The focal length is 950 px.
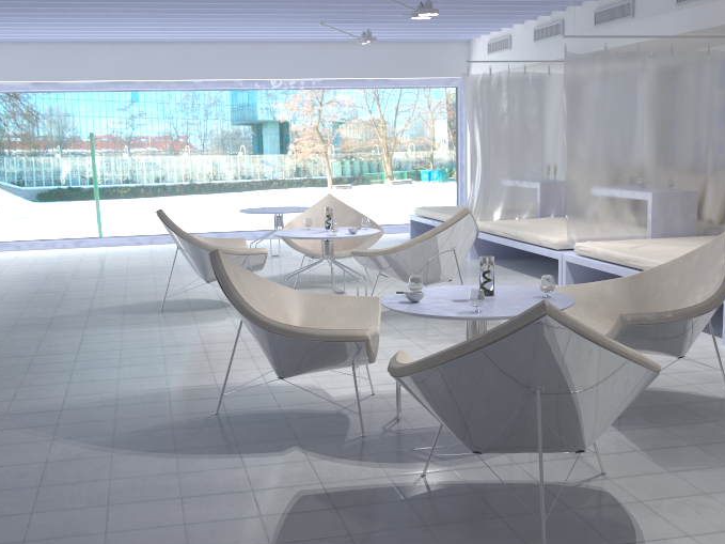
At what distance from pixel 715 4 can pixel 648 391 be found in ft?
12.7

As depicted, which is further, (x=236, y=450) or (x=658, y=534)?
(x=236, y=450)

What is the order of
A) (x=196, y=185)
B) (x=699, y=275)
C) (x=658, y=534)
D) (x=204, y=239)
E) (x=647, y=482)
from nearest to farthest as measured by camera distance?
1. (x=658, y=534)
2. (x=647, y=482)
3. (x=699, y=275)
4. (x=204, y=239)
5. (x=196, y=185)

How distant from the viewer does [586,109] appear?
743cm

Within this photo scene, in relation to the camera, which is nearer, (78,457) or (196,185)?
(78,457)

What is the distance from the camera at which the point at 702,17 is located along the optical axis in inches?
288

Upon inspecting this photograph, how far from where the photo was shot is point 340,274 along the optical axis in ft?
29.0

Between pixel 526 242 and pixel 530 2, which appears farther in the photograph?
pixel 530 2

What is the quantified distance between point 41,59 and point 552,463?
370 inches

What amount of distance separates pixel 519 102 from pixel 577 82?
2.29m

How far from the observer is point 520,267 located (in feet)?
29.5

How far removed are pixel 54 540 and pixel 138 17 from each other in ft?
24.0

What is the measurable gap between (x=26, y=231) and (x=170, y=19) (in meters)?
4.72

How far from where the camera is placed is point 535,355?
275 centimetres

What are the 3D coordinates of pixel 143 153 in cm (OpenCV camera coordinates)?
(-307, -166, 1328)

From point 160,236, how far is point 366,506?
914cm

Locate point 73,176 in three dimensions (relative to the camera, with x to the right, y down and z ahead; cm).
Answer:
(-400, -131, 1311)

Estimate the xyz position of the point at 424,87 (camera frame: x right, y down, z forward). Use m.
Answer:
(0.81, -2.40, 12.42)

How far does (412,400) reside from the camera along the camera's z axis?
448cm

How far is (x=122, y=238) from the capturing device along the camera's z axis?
38.6 ft

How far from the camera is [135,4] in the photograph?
864cm

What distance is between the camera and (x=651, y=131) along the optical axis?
7578 millimetres

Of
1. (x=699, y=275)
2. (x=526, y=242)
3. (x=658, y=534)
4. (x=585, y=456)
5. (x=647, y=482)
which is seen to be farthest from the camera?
(x=526, y=242)
